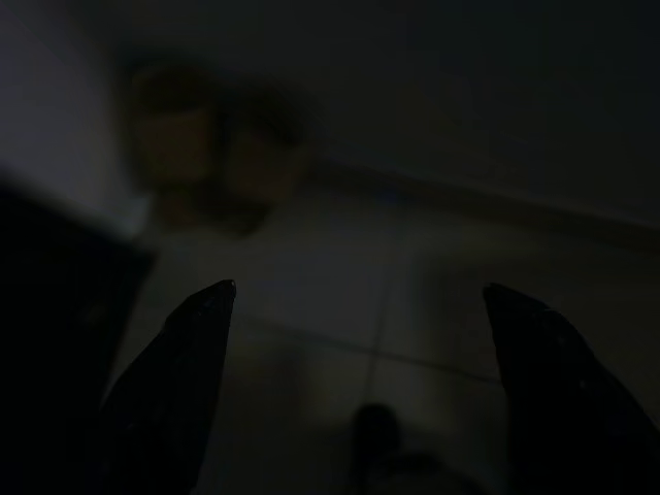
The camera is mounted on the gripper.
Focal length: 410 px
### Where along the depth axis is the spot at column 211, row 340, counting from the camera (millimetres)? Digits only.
92

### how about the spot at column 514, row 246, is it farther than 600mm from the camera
yes

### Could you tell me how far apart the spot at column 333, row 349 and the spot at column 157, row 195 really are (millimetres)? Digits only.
445

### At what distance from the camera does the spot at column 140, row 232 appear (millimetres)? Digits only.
791

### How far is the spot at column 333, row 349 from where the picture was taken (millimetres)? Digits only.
666

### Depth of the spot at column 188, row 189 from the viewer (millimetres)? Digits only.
761

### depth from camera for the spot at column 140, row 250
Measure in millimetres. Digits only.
781

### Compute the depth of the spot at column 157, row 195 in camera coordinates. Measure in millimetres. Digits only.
788

